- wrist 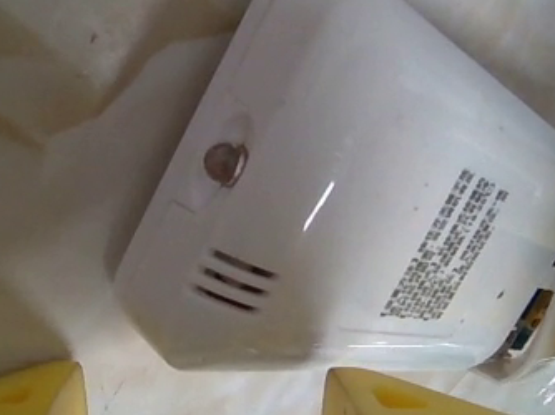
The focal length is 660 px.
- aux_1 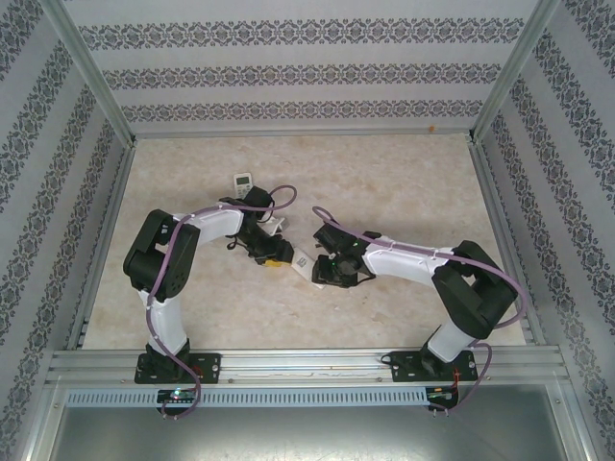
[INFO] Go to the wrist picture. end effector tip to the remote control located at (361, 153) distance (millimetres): 42
